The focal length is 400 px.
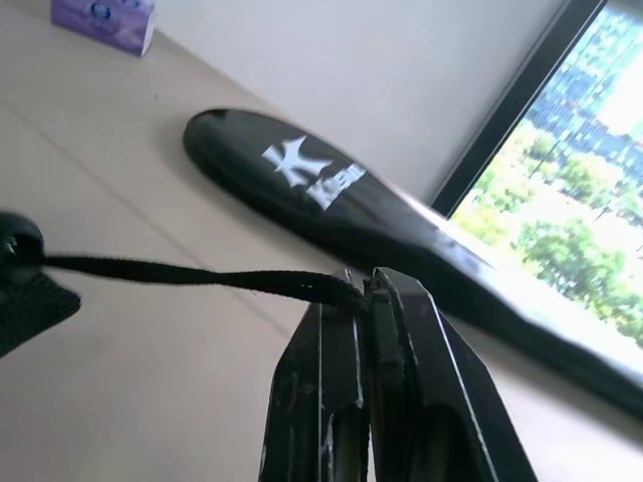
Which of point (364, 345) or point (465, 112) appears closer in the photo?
point (364, 345)

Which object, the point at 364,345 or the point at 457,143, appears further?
the point at 457,143

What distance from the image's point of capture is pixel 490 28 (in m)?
0.775

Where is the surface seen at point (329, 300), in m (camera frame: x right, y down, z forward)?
(0.003, 0.011, 0.077)

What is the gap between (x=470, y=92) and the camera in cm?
82.5

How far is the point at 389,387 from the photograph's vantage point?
0.206ft

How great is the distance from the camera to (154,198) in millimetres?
277

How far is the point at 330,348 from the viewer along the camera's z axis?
67 millimetres

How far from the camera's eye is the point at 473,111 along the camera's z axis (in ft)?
2.774

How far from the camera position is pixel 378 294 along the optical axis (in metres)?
0.078

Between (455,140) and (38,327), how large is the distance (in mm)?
881

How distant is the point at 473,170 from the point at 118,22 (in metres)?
0.762

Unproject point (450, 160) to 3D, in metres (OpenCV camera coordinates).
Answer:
(0.301, -0.182, 0.890)

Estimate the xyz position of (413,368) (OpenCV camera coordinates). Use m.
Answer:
(0.015, 0.020, 0.062)

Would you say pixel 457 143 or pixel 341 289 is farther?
pixel 457 143

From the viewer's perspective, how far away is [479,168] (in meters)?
0.924

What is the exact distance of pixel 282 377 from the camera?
0.065 metres

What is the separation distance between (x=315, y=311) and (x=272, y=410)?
0.021m

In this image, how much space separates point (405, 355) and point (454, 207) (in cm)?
95.6

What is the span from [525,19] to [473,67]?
12.7 centimetres

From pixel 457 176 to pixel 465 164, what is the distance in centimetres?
3.2
